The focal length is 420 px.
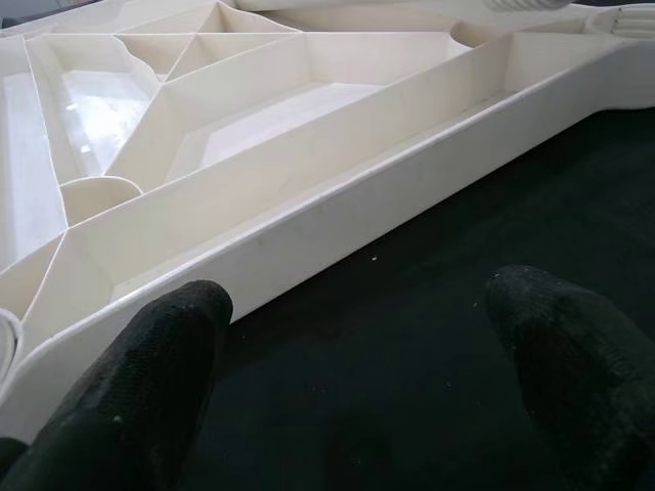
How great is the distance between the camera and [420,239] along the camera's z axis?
0.599 ft

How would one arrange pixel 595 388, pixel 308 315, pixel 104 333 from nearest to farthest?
pixel 595 388, pixel 104 333, pixel 308 315

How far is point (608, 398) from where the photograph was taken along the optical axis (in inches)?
2.41

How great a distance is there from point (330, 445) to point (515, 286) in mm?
77

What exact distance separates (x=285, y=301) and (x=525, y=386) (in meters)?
0.105

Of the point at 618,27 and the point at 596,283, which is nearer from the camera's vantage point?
the point at 596,283

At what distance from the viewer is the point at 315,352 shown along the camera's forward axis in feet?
0.497

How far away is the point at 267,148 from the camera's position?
0.182 metres

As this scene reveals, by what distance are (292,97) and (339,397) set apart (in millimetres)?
208

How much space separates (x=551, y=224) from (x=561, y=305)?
0.118 m

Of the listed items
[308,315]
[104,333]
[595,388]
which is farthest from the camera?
[308,315]

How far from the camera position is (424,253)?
0.177m

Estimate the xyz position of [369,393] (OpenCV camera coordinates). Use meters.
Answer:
(0.013, 0.049, 0.137)

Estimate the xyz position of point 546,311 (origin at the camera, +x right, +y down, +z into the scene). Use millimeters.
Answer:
(39, 12, 76)

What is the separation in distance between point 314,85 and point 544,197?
17.2 centimetres

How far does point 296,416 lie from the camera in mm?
135

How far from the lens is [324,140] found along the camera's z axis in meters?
0.200

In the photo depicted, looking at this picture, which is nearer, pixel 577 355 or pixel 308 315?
pixel 577 355

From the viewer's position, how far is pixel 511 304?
86 mm

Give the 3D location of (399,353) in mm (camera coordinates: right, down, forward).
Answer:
(24, 38, 146)

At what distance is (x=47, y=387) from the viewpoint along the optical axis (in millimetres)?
112

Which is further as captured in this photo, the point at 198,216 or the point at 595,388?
the point at 198,216

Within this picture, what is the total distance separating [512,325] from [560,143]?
0.168 metres
